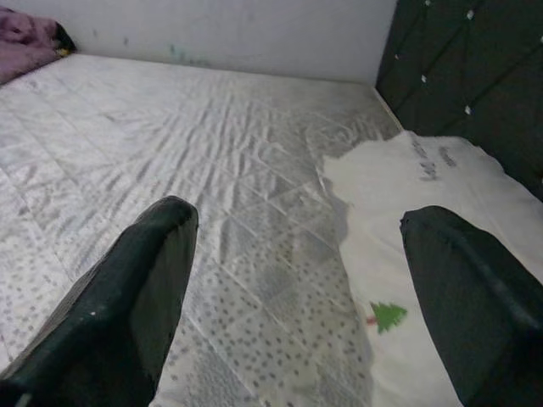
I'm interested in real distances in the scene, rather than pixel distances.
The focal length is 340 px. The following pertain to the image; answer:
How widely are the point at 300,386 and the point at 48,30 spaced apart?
1.476m

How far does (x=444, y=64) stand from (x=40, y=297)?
3.301 feet

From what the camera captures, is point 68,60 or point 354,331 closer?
point 354,331

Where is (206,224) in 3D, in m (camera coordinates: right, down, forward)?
(-0.121, 0.047, 0.651)

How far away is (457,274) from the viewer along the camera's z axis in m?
0.076

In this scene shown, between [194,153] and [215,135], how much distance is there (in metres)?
0.112

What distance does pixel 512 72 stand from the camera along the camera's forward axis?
656mm

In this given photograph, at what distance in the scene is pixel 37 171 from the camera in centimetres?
73.5

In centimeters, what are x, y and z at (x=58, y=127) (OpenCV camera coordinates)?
(-55.0, -18.7, 89.6)

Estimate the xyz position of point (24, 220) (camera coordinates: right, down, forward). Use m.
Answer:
(-0.437, 0.038, 0.612)

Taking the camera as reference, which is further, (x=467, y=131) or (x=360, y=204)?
(x=467, y=131)

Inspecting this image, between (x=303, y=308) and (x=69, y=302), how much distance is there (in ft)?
1.634

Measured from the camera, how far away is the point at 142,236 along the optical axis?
7.4 cm

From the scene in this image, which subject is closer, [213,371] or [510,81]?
[213,371]

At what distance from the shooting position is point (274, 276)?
56.9 centimetres

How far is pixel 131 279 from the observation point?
0.063 metres

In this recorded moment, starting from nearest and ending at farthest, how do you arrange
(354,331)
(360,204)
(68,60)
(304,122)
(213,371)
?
(213,371) → (354,331) → (360,204) → (304,122) → (68,60)

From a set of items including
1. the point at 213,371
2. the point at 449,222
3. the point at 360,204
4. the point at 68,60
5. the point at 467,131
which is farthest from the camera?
the point at 68,60

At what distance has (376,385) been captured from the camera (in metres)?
0.395

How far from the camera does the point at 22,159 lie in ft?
2.510

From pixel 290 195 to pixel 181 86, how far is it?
27.48 inches

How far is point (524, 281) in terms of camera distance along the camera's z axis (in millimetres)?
65

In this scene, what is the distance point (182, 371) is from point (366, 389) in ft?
0.766
